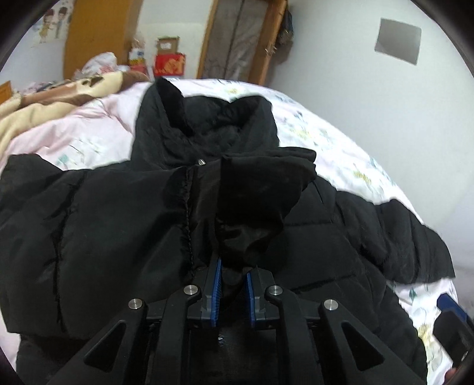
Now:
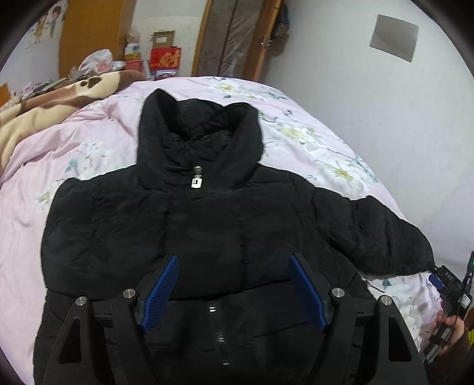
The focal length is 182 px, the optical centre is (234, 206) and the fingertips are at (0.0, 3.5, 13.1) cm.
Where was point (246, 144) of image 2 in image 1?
[258, 138]
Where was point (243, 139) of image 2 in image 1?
[255, 133]
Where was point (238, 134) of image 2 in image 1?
[248, 128]
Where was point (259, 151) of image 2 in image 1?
[275, 145]
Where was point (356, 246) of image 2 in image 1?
[388, 254]
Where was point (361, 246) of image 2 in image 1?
[392, 254]
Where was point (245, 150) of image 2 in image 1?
[258, 145]
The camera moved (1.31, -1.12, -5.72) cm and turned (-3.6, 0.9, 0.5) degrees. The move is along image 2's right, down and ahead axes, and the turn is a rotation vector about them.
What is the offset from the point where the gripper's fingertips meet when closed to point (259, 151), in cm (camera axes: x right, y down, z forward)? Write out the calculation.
Match in image 1: (275, 145)
Lens distortion: small
With the camera's turn undone = (275, 145) rotated by (3.6, -0.9, -0.5) degrees = (272, 132)
Disparity in y = 132 - 151 = -19 px
Pixels from centre = 132 - 206 = -74 px
Depth = (focal length × move down - pixels from centre × move ahead) / disparity = (182 × (-1.12) - (-74) × (-5.72)) / (-19) = (-203.84 - 423.28) / (-19) = -627.12 / (-19) = 33.0 cm
Right of the camera ≈ 4.8 cm
Down from the camera ≈ -10.4 cm
Offset = (right, down, depth) - fingertips = (4.8, -10.4, 33.0) - (0.0, 3.5, 13.1) = (4.8, -13.9, 19.9) cm
Would the fingertips close on that exact spot? no
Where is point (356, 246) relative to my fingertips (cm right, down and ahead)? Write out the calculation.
Match in image 1: (388, 254)
Lens distortion: too large to triangulate
Estimated depth ≈ 25.2 cm
Right of the camera ≈ 20.7 cm
Down from the camera ≈ 6.7 cm
Offset = (right, down, depth) - fingertips = (20.7, 6.7, 25.2) - (0.0, 3.5, 13.1) = (20.7, 3.2, 12.1) cm
Would the fingertips close on that exact spot? no
